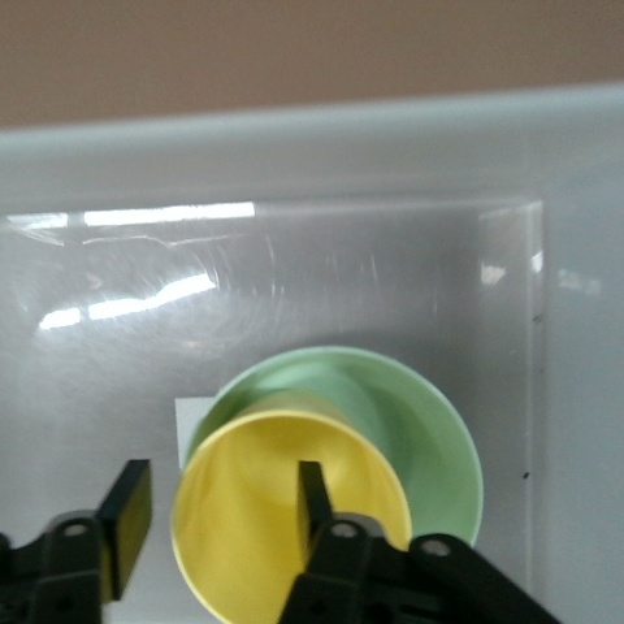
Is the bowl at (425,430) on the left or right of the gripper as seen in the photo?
right
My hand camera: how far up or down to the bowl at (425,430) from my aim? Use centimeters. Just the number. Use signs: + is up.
+0.8
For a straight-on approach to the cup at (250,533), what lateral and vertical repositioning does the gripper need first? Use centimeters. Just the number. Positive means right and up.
(+0.9, -2.4)
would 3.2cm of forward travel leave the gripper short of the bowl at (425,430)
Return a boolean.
True
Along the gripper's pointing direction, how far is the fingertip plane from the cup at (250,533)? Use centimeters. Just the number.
2.8
